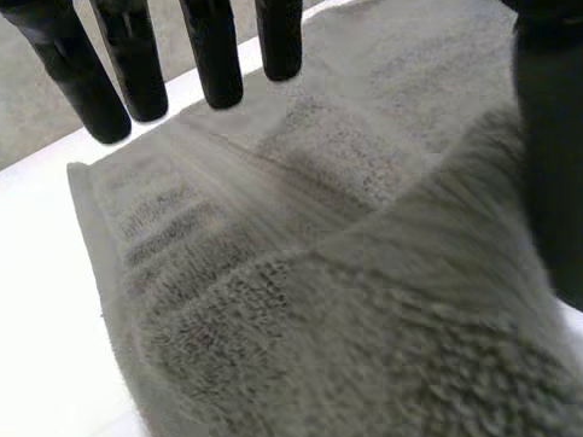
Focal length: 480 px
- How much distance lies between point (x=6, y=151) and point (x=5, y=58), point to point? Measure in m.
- Around 0.112 metres.
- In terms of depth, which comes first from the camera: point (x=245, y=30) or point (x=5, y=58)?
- Point (x=5, y=58), by the look of it.
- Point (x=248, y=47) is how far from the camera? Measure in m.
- About 0.611 metres from the camera.
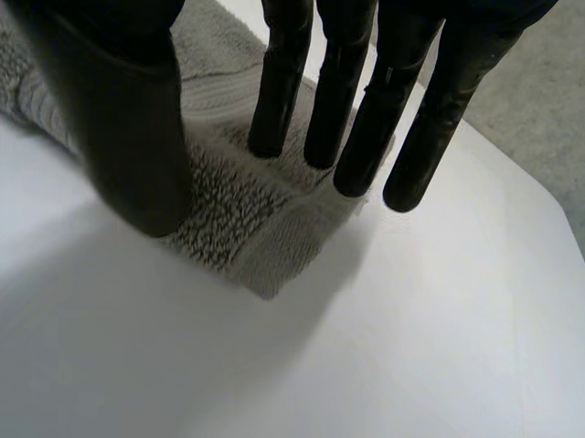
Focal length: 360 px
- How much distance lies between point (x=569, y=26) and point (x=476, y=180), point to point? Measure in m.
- Around 0.286 metres.
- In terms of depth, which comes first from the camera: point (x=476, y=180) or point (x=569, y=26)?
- Point (x=476, y=180), by the look of it.
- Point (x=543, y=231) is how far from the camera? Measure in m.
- About 0.408 metres from the camera.
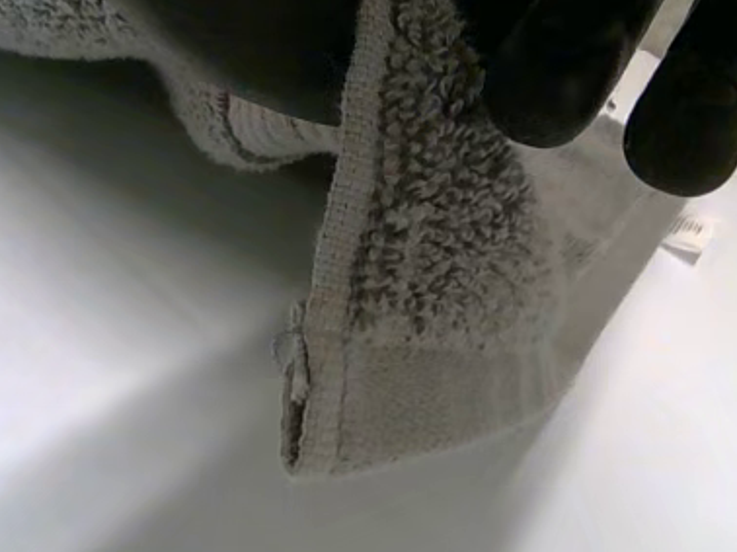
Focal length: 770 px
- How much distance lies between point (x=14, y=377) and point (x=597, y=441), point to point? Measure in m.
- Around 0.160 metres.
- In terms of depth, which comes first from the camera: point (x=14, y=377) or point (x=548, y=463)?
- Point (x=14, y=377), by the look of it.
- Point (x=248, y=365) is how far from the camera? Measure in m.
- About 0.202 metres from the camera.
